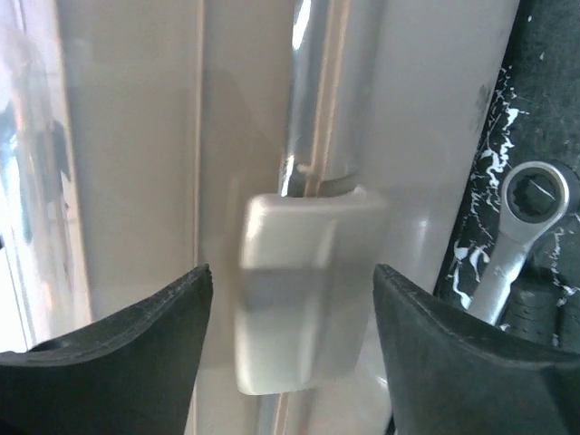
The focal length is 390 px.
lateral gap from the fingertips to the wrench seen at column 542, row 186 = Right by 118 millimeters
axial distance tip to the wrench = 47 millimeters
